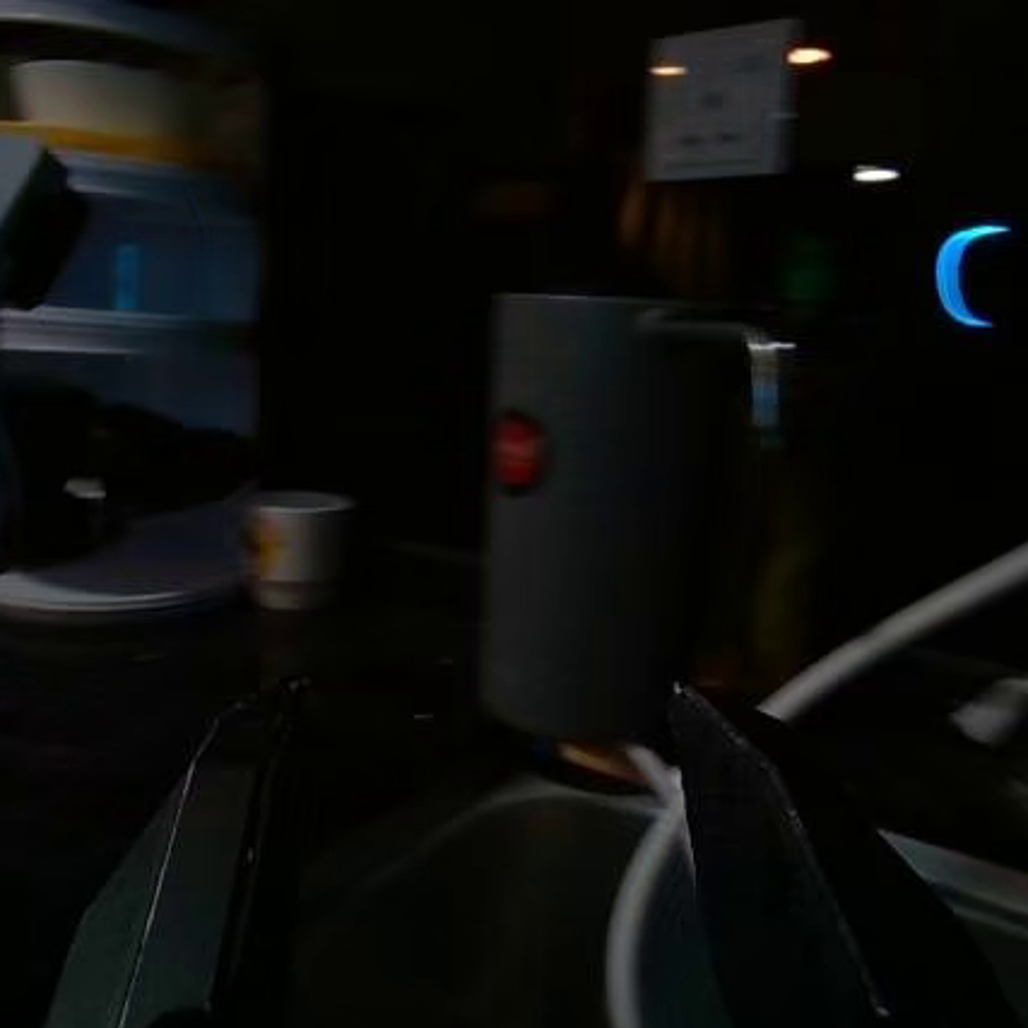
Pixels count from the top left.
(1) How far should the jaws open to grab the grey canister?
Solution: 114 mm.
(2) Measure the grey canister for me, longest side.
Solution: 236 mm.
